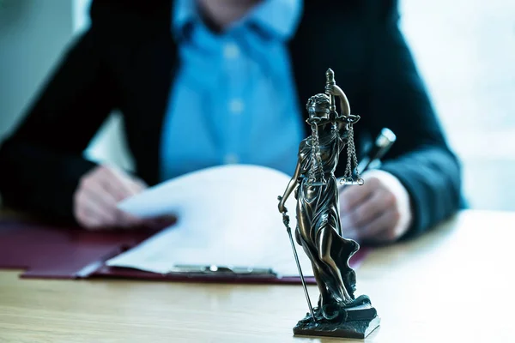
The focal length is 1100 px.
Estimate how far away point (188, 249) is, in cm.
117.1
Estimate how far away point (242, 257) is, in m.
1.121
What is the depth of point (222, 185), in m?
1.216
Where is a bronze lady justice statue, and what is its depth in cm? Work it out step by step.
Pixel: (328, 219)
Opposite edges: (328, 72), (336, 334)
Size in the image = √((336 − 328)² + (334 − 72)²) = 262 px
Actual size ≈ 20.7 cm
Distance = focal length × actual size ÷ size in the image = 1100 × 20.7 ÷ 262 = 86.9 cm
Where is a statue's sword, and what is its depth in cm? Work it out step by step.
Pixel: (297, 260)
Opposite edges: (279, 196), (315, 321)
Size in the image = √((315 − 279)² + (321 − 196)²) = 130 px
Actual size ≈ 10.5 cm
Distance = focal length × actual size ÷ size in the image = 1100 × 10.5 ÷ 130 = 88.8 cm
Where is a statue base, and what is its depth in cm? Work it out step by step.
Pixel: (342, 322)
Opposite edges: (293, 330), (377, 315)
Size in the image = √((377 − 293)² + (330 − 315)²) = 85 px
Actual size ≈ 6.7 cm
Distance = focal length × actual size ÷ size in the image = 1100 × 6.7 ÷ 85 = 86.7 cm
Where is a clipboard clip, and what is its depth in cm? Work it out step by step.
Pixel: (221, 270)
Opposite edges: (172, 268), (275, 273)
Size in the image = √((275 − 172)² + (273 − 268)²) = 103 px
Actual size ≈ 10.3 cm
Distance = focal length × actual size ÷ size in the image = 1100 × 10.3 ÷ 103 = 110.0 cm
